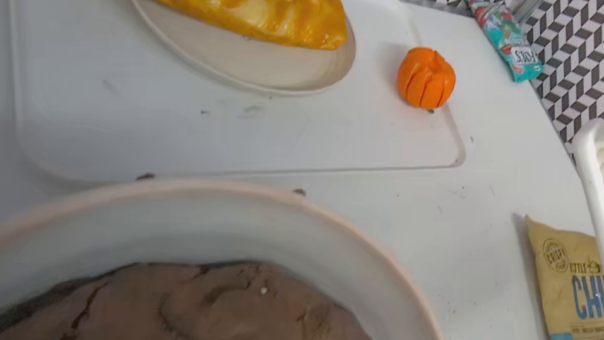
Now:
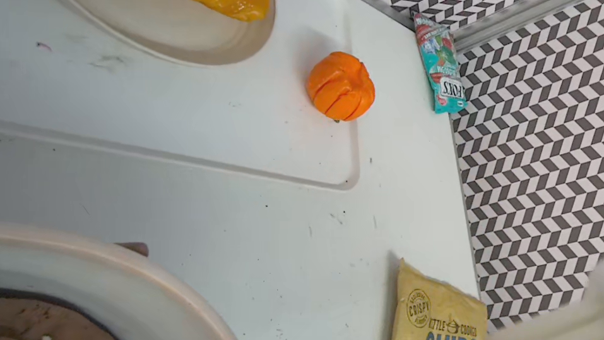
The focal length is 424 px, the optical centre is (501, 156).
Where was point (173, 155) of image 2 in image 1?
[314, 170]
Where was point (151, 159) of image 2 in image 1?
[299, 177]
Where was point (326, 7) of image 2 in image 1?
[394, 19]
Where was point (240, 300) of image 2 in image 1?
hidden
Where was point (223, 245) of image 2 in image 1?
[373, 233]
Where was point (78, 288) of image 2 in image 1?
[273, 244]
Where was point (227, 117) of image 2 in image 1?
[344, 131]
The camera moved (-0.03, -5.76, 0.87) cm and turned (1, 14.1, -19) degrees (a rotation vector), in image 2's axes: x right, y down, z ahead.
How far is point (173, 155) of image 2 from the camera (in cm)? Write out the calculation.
Match in image 1: (314, 170)
Lens distortion: small
Corrected for the turn = (314, 170) rotated by (-1, -14.1, 19) degrees = (179, 90)
Shift in y = 90 - 155 = -65 px
Pixels from centre = 90 - 156 = -66 px
Depth = (focal length * move down - pixels from centre * move ahead) / shift = (424 * (-5.76) - (-66) * 0.87) / (-65) = (-2442.24 - (-57.42)) / (-65) = -2384.82 / (-65) = 36.7 cm
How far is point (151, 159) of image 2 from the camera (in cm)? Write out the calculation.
Match in image 1: (299, 177)
Lens distortion: small
Corrected for the turn = (299, 177) rotated by (-1, -14.1, 19) degrees = (157, 91)
Shift in y = 91 - 159 = -68 px
Pixels from centre = 91 - 156 = -65 px
Depth = (focal length * move down - pixels from centre * move ahead) / shift = (424 * (-5.76) - (-65) * 0.87) / (-68) = (-2442.24 - (-56.55)) / (-68) = -2385.69 / (-68) = 35.1 cm
